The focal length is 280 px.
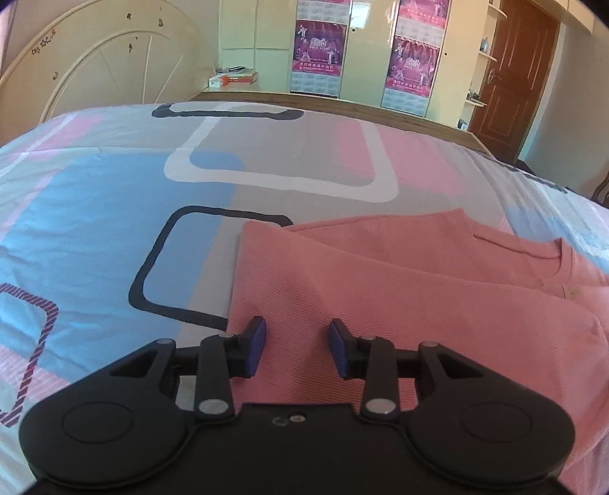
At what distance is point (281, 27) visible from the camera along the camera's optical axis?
166.7 centimetres

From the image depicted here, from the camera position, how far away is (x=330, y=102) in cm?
164.2

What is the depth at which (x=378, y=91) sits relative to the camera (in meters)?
1.978

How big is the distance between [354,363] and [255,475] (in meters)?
0.067

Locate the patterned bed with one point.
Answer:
(113, 213)

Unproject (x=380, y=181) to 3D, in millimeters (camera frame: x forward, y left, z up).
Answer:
(288, -88, 83)

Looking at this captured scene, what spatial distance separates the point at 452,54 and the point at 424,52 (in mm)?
252

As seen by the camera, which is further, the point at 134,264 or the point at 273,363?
the point at 134,264

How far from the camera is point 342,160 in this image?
30.9 centimetres

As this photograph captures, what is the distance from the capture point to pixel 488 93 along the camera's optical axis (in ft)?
6.863

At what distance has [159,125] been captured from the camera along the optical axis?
13.94 inches

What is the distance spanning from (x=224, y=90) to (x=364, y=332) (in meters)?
2.077

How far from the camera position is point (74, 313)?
0.501 feet

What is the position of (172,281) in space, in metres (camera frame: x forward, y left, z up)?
(0.183, 0.088, -0.017)

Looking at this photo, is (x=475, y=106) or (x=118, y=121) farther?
(x=475, y=106)

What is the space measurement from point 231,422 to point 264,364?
3.43 inches

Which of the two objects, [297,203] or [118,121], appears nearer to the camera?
[297,203]

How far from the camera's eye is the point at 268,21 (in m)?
1.631
